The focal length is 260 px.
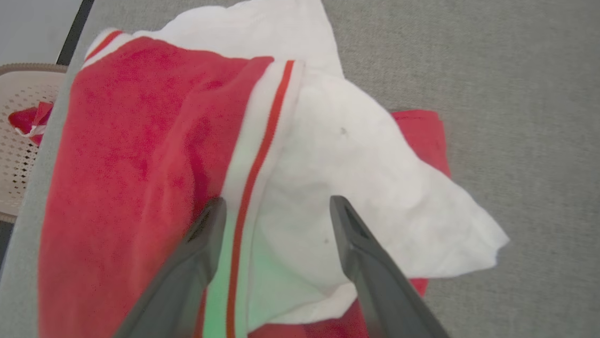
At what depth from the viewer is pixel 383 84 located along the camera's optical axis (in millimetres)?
191

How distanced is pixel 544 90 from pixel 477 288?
0.154 m

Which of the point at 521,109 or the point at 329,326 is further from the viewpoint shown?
the point at 521,109

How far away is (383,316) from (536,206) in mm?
173

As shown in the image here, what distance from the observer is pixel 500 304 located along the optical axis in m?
0.161

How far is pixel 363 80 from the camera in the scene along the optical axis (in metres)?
0.191

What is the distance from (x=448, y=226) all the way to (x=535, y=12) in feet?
0.735

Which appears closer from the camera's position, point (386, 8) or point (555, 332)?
point (555, 332)

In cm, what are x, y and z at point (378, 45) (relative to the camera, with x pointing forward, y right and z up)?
(20.0, 5.9, 9.4)

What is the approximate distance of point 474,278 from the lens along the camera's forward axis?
0.536 feet

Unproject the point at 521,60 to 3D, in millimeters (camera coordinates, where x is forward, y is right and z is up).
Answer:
(203, 171, 83)

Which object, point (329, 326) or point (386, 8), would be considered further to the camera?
point (386, 8)

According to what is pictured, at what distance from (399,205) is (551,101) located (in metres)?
0.167

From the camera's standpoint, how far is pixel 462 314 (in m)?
0.159

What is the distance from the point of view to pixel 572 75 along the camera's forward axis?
0.203 m

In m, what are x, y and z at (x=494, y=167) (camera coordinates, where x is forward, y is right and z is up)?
(0.179, 0.129, 0.001)

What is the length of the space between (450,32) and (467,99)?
0.196 ft

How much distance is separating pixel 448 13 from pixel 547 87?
93 mm

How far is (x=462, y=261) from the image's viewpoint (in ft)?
0.423

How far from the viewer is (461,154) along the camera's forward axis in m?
0.180

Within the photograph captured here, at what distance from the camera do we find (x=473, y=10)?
21.4cm
